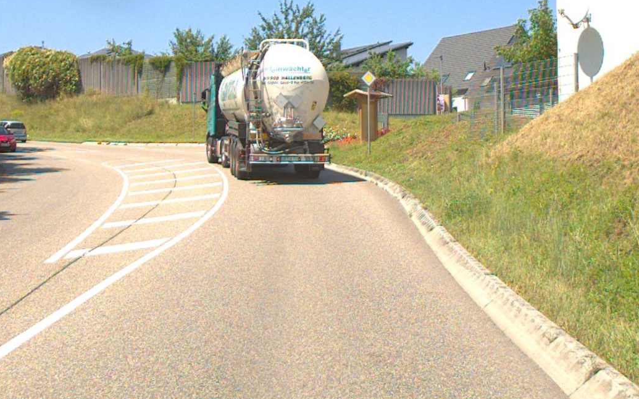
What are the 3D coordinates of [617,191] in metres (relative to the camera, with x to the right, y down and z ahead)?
(3.35, -0.09, 11.38)

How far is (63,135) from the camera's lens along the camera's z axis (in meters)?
77.6

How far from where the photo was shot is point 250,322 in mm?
8375

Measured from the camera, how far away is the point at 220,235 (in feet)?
50.3

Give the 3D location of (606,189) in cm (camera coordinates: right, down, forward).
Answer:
(334, -12, 1177)

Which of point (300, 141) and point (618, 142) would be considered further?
point (300, 141)

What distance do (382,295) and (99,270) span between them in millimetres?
3291

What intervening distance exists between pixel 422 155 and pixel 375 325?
21.1 metres

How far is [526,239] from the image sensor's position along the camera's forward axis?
11.2 metres

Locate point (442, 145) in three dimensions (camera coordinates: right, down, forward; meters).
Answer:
(3.60, -1.51, 29.24)

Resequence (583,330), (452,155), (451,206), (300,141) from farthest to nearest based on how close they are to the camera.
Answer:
(300,141), (452,155), (451,206), (583,330)

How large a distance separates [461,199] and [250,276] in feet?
17.5

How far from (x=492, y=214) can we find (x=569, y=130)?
3.10 m

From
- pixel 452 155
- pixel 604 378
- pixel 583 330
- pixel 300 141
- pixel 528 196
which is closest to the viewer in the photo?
pixel 604 378

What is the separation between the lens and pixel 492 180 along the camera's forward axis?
1725cm

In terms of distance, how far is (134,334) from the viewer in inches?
306

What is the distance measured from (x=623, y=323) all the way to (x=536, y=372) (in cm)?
67

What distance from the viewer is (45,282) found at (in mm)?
10298

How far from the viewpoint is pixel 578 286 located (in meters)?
8.41

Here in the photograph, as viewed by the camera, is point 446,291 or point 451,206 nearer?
point 446,291

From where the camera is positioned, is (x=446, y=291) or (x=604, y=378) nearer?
(x=604, y=378)

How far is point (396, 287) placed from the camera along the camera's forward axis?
1037cm

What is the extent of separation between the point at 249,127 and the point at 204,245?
13.6 m
